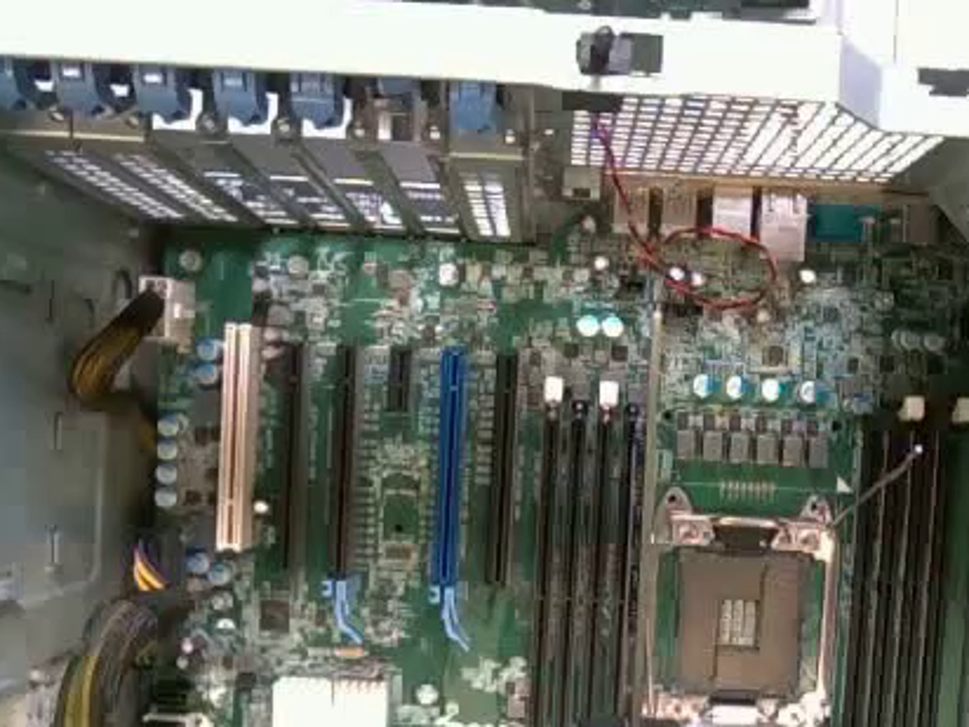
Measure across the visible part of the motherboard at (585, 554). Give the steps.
True size ~ 30.3 cm
Endpoints: (144, 573), (953, 540)
Size in the image = sqrt((953 - 144)**2 + (573 - 540)**2) = 810 px
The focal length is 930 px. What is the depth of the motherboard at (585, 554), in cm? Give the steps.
Depth = focal length * true size / size in the image = 930 * 30.3 / 810 = 34.8 cm
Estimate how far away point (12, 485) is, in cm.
27.8
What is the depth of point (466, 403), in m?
0.36
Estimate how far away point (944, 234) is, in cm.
34.9
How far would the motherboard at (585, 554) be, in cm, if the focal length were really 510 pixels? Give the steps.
Depth = focal length * true size / size in the image = 510 * 30.3 / 810 = 19.1 cm
